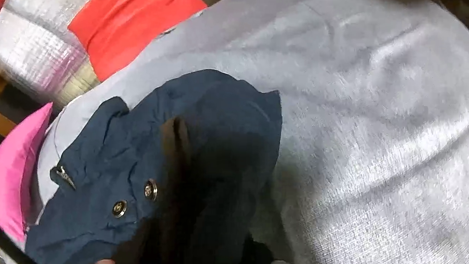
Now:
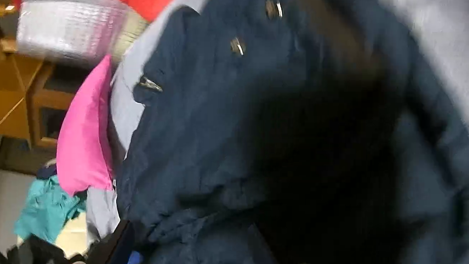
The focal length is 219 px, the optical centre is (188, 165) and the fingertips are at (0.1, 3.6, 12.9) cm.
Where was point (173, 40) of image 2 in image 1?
[93, 140]
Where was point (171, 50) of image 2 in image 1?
[88, 153]
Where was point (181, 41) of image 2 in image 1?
[97, 149]
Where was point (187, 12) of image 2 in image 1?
[116, 111]
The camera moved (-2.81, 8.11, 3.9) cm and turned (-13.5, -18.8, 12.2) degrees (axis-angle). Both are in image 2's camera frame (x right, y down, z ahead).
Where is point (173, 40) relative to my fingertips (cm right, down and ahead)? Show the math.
Same point in image 1: (93, 140)
Lens distortion: too large to triangulate
Estimated depth ≈ 25.2 cm
Right of the camera ≈ -2.0 cm
Down from the camera ≈ -16.3 cm
Offset = (right, down, depth) - fingertips = (-2.0, -16.3, 25.2) - (0.1, 3.6, 12.9) = (-2.1, -19.9, 12.3) cm
Would closing now pinch that exact spot? no
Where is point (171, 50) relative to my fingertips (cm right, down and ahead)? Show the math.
Same point in image 1: (88, 153)
Lens distortion: too large to triangulate
Estimated depth ≈ 25.4 cm
Right of the camera ≈ -2.2 cm
Down from the camera ≈ -14.7 cm
Offset = (right, down, depth) - fingertips = (-2.2, -14.7, 25.4) - (0.1, 3.6, 12.9) = (-2.3, -18.3, 12.5) cm
Would closing now pinch that exact spot? no
